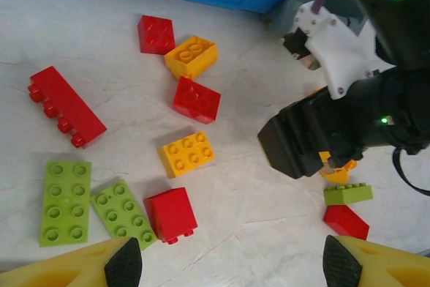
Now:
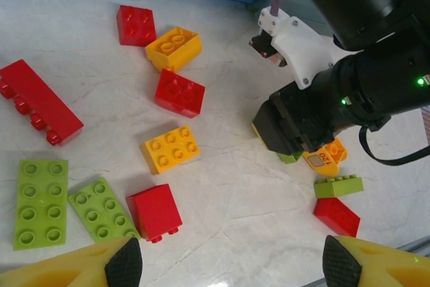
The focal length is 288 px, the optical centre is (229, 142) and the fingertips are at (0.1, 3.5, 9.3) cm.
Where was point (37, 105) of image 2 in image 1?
[64, 109]
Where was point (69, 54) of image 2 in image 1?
[93, 61]
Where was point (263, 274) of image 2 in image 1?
[273, 279]
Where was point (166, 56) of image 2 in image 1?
[184, 64]
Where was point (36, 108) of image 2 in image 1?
[64, 112]
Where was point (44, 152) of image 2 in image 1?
[70, 154]
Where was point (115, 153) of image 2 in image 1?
[134, 156]
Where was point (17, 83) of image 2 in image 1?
[47, 88]
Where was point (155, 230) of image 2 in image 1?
[171, 232]
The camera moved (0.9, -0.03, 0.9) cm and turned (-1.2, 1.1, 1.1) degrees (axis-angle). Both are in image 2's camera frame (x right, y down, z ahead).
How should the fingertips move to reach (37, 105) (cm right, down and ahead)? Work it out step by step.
Same point in image 1: (64, 109)
Lens distortion: small, but the shift is too small to rely on once the turn is undone
Depth: about 20.8 cm
Right of the camera: about -14.1 cm
Down from the camera: about -2.8 cm
From the fingertips = (right, down, depth) - fingertips = (-14.1, -2.8, 20.8) - (0.1, 3.5, 9.3) = (-14.2, -6.3, 11.5) cm
Is that point where the fingertips would close? no
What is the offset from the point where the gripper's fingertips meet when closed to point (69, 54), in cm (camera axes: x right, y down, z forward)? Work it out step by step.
Same point in image 1: (93, 61)
Lens distortion: small
Corrected for the turn = (93, 61) rotated by (1.2, -1.1, -1.1) degrees = (84, 56)
Shift in x = 84 - 69 = 15 px
Pixels from centre = 84 - 229 = -145 px
Depth = (focal length * move right - pixels from centre * move ahead) / shift = (288 * 0.9 - (-145) * 0.9) / 15 = (259.2 - (-130.5)) / 15 = 389.7 / 15 = 26.0 cm
Right of the camera: about -14.7 cm
Down from the camera: about -8.0 cm
From the fingertips = (right, down, depth) - fingertips = (-14.7, -8.0, 26.0) - (0.1, 3.5, 9.3) = (-14.8, -11.5, 16.7) cm
Is that point where the fingertips would close? no
